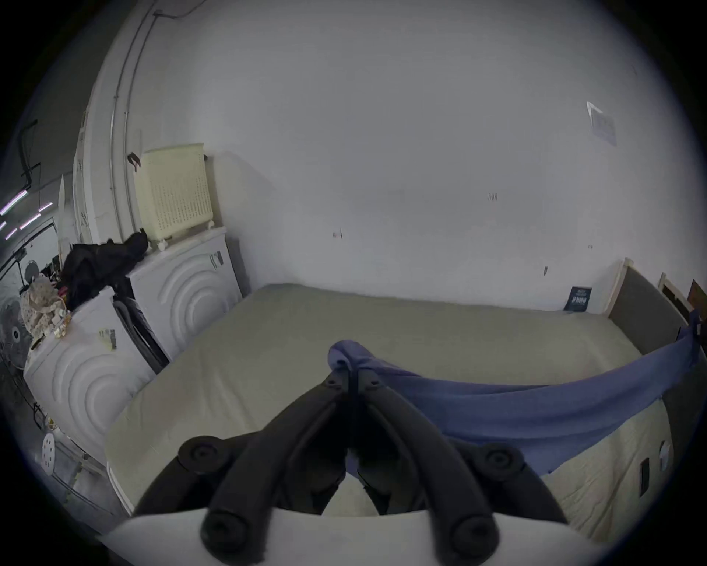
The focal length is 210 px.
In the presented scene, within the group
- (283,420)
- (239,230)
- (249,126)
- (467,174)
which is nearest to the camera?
(283,420)

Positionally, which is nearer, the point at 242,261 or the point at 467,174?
the point at 467,174

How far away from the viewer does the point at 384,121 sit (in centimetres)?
63.0

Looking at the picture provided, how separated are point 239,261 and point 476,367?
4.297 feet

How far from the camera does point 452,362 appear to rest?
0.557 meters

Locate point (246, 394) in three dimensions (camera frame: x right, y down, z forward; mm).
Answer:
(-295, 306, 476)

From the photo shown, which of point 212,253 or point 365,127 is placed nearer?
point 365,127

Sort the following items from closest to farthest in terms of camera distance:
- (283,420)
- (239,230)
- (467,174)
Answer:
(283,420)
(467,174)
(239,230)

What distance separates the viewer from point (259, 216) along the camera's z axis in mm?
983

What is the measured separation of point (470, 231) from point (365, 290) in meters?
0.539

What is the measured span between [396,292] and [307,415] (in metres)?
0.900

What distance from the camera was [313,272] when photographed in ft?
3.401

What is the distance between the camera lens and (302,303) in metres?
0.894

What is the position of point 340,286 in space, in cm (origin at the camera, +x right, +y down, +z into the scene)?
(-6.4, 1.1, 102.2)

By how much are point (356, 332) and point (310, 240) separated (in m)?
0.497

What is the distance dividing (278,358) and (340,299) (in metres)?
0.404

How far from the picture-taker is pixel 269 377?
0.533 meters

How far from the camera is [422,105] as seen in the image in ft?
1.840

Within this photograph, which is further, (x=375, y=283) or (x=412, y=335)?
(x=375, y=283)

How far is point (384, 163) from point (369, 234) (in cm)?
30.3

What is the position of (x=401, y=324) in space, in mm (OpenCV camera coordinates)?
(176, 147, 743)

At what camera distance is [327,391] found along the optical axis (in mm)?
89

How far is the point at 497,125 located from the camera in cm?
50.3
